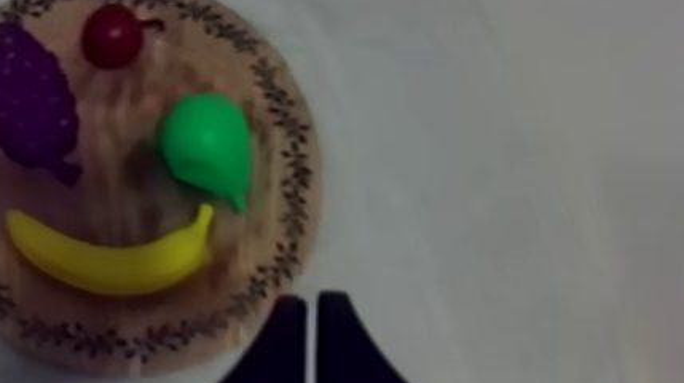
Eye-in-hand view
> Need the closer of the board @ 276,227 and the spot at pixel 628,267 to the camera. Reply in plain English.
The closer one is the board @ 276,227.
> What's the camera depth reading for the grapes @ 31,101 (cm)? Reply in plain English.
The depth is 36.6 cm.
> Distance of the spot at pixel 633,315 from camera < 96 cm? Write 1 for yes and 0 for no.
1
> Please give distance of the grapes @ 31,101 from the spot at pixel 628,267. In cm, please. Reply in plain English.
I get 56.9 cm.
